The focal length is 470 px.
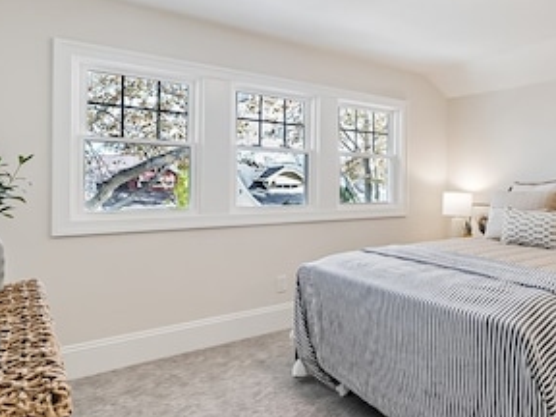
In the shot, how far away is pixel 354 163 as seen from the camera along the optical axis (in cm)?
450

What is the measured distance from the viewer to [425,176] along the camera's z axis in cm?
474

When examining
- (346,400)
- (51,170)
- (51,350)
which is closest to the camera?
(51,350)

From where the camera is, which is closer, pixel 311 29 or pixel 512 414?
pixel 512 414

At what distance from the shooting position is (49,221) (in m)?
3.32

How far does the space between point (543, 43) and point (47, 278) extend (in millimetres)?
3806

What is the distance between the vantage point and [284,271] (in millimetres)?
4057

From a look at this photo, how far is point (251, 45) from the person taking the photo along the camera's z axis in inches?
150

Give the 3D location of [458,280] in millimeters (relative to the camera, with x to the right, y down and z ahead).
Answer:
(854, 344, 2120)

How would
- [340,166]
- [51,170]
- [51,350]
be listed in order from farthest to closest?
[340,166]
[51,170]
[51,350]

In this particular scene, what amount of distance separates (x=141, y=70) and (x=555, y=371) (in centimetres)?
310

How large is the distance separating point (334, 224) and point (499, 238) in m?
1.48

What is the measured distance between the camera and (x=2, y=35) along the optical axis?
10.3ft

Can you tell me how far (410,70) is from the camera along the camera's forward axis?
14.8 ft

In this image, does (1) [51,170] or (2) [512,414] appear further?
(1) [51,170]

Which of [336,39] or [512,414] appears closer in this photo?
[512,414]

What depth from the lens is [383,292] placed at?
2276 millimetres

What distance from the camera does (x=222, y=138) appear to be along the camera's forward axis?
3755mm

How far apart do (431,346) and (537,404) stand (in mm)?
530

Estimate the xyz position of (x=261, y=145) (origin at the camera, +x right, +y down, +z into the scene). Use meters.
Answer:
(-0.08, -0.52, 3.98)

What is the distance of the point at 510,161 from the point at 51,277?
3.65m

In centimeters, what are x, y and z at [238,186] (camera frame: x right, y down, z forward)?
(-25, -19, 393)

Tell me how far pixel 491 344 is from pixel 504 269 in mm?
699
